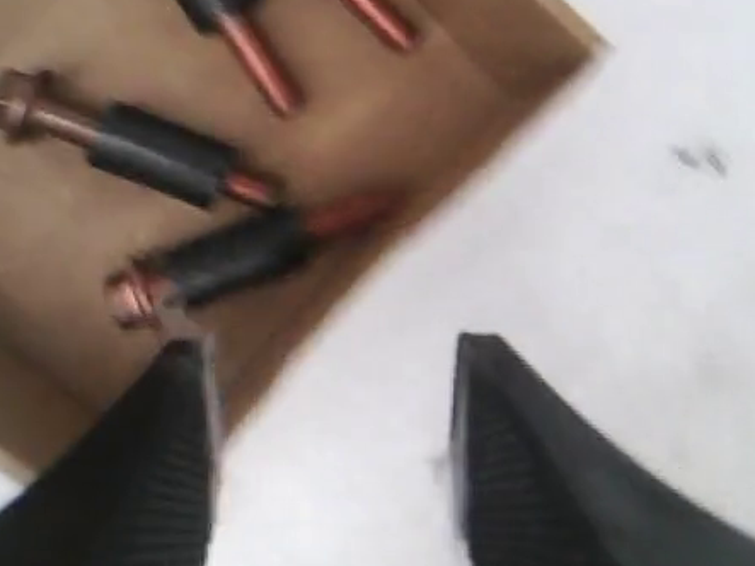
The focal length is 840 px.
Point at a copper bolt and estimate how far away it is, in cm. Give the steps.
Position in the image: (239, 29)
Edge pixels: (228, 16), (294, 113)
Size in the image = √((294 − 228)² + (113 − 16)²) = 117 px
Real size ≈ 2.9 cm
Distance = focal length × real size ÷ size in the image = 840 × 2.9 ÷ 117 = 20.8 cm
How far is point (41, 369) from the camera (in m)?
0.213
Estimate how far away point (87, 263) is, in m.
0.215
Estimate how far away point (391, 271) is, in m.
0.228
